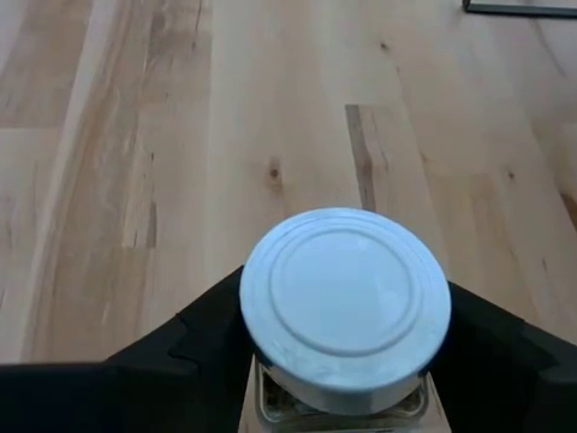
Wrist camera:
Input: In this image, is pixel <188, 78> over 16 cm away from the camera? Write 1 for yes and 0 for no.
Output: 1
